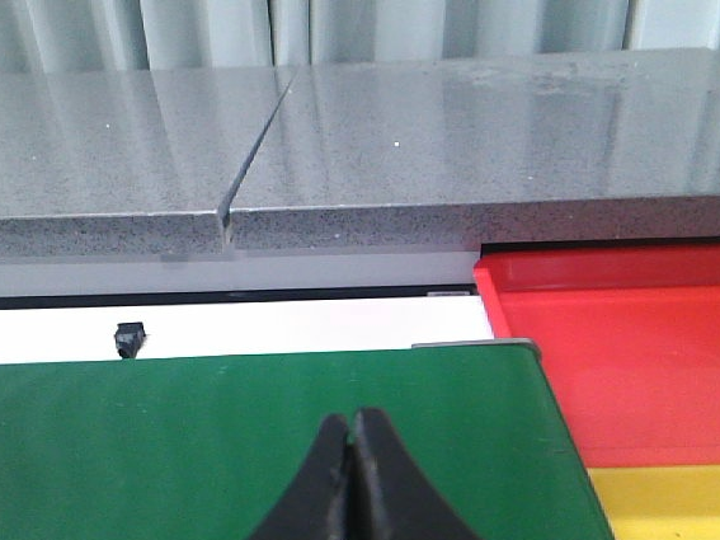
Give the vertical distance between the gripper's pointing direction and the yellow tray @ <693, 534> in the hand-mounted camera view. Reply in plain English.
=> In the tool frame, the up-or-down offset from the tool line to the yellow tray @ <693, 534> is 17.6 cm down.
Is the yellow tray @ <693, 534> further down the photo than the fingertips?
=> Yes.
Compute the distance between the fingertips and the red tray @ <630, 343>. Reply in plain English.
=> The distance separating the red tray @ <630, 343> from the fingertips is 43.9 cm.
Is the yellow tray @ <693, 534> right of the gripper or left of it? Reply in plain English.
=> Horizontally, the yellow tray @ <693, 534> is offset from the gripper to the right.
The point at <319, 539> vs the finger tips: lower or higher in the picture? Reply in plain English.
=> In the picture, the point at <319, 539> appears lower than the finger tips.
